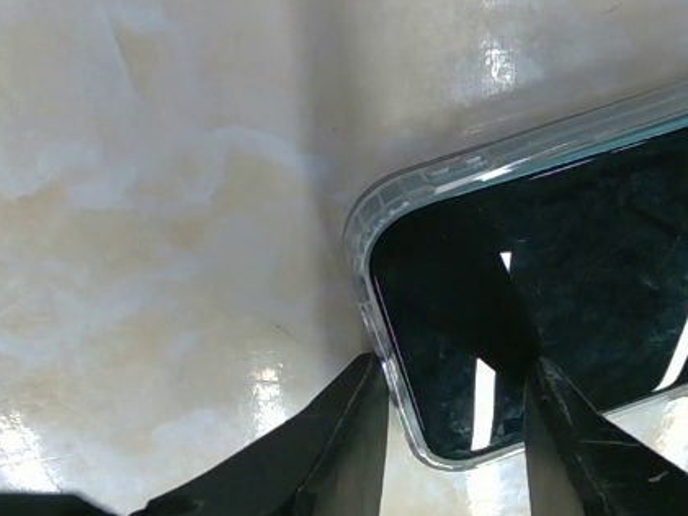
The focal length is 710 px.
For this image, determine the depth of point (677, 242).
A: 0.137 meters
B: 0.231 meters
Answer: A: 0.137 meters
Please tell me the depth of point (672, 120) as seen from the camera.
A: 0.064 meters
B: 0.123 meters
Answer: B: 0.123 meters
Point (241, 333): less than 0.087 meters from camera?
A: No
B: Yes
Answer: A: No
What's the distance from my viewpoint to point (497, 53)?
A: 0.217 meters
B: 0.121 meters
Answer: B: 0.121 meters
